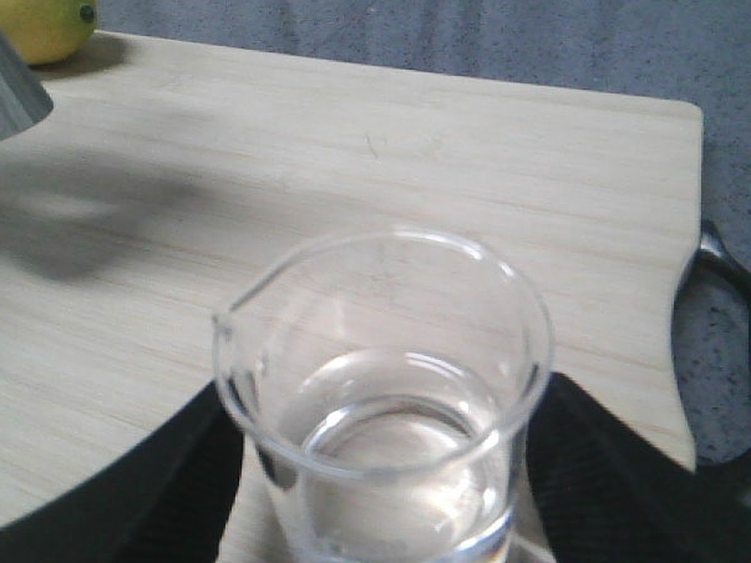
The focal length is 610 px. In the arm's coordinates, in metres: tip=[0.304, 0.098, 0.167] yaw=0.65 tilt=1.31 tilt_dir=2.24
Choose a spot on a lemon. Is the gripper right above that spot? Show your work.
Lemon: at (44, 3)
Spot straight below the gripper: (405, 466)
Offset right in the picture ≈ -0.163 m
Offset up in the picture ≈ 0.235 m
Picture right, in the arm's axes = (cos(yaw), sin(yaw)) = (cos(0.65), sin(0.65)) = (0.796, 0.605)
Picture up, in the arm's axes = (-sin(yaw), cos(yaw)) = (-0.605, 0.796)
Move = offset right * picture right + offset up * picture up = -0.163 * (0.796, 0.605) + 0.235 * (-0.605, 0.796) = (-0.272, 0.088) m
Target = tip + move = (0.304, 0.098) + (-0.272, 0.088) = (0.032, 0.186) m
Length of the move = sqrt((-0.272)^2 + 0.088^2) = 0.286 m
Lined up (within 0.02 m)? 0.286 >= 0.02, so no
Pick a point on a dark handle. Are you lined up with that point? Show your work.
Dark handle: at (732, 472)
Spot straight below the gripper: (405, 466)
Offset right in the picture ≈ 0.074 m
Offset up in the picture ≈ 0.008 m
Picture right, in the arm's axes = (cos(yaw), sin(yaw)) = (cos(0.65), sin(0.65)) = (0.796, 0.605)
Picture up, in the arm's axes = (-sin(yaw), cos(yaw)) = (-0.605, 0.796)
Move = offset right * picture right + offset up * picture up = 0.074 * (0.796, 0.605) + 0.008 * (-0.605, 0.796) = (0.054, 0.051) m
Target = tip + move = (0.304, 0.098) + (0.054, 0.051) = (0.358, 0.149) m
Length of the move = sqrt(0.054^2 + 0.051^2) = 0.074 m
Lined up (within 0.02 m)? 0.074 >= 0.02, so no
